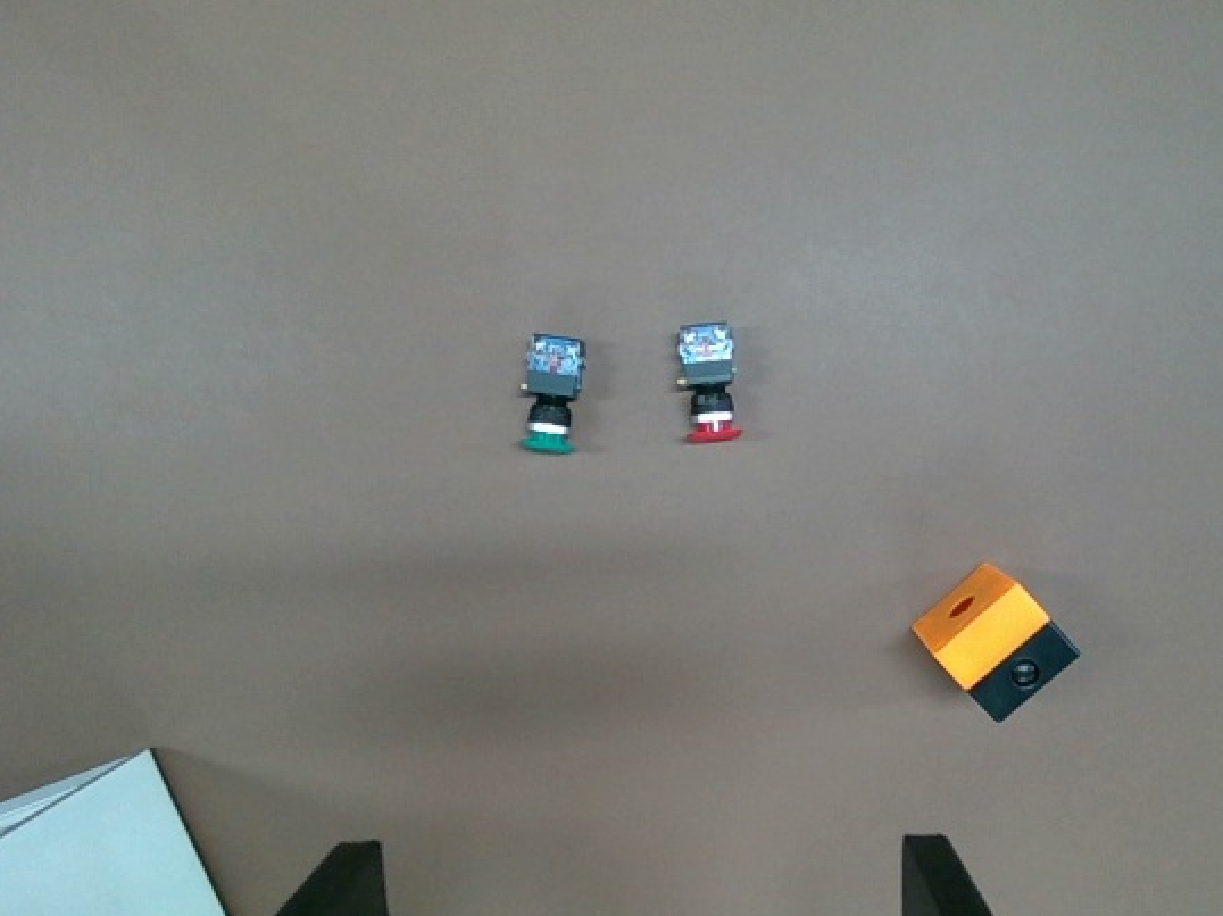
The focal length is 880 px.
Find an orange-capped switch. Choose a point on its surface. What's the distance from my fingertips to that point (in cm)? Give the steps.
Where the fingertips would meet: pixel (645, 853), depth ≈ 16.4 cm
Orange-capped switch: pixel (994, 637), depth ≈ 56.9 cm
Ahead = object depth - fingertip depth = 56.9 - 16.4 = 40.5 cm
Right of the fingertips ≈ 19.9 cm
Down from the fingertips ≈ 0.8 cm
Total distance = √(ahead² + right² + down²) = √(40.5² + 19.9² + 0.8²) = 45.1 cm
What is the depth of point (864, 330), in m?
0.61
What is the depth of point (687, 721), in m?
0.66
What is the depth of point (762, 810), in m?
0.67
